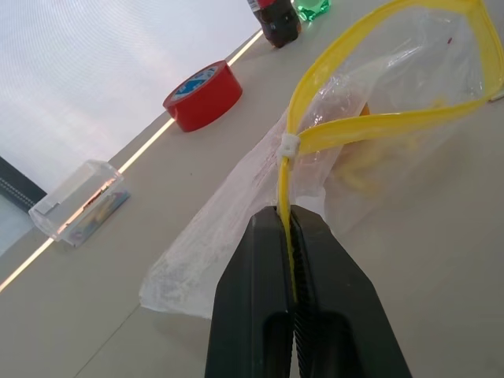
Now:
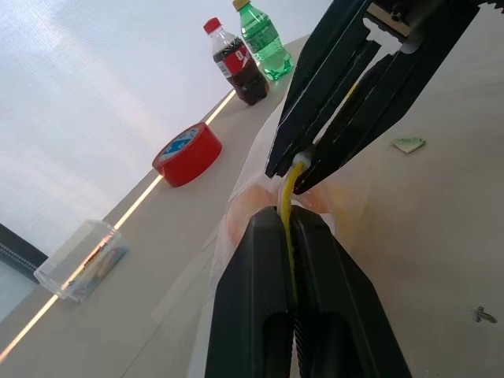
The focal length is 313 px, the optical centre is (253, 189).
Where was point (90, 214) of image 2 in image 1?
[93, 154]
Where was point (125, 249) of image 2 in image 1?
[127, 194]
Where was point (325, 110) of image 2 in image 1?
moved
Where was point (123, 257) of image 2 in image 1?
[124, 203]
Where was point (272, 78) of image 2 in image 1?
[306, 18]
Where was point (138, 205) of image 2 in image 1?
[145, 150]
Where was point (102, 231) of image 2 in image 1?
[105, 173]
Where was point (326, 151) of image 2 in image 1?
moved
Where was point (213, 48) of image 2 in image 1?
out of view
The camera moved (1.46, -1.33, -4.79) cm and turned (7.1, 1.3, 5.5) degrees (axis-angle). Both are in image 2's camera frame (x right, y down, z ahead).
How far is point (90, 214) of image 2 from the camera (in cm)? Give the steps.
In image 1: (93, 154)
Lens distortion: small
With the camera's turn undone = (93, 154) rotated by (-7.1, -1.3, -5.5) degrees = (84, 209)
Parallax in x = 84 - 90 = -6 px, too small to triangulate
Depth by eye ~ 78.9 cm
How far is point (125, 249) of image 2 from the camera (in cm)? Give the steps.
In image 1: (127, 194)
Lens distortion: small
With the camera's turn undone = (127, 194) rotated by (-7.1, -1.3, -5.5) degrees = (120, 246)
Parallax in x = 120 - 125 = -5 px, too small to triangulate
Depth by eye ~ 44.4 cm
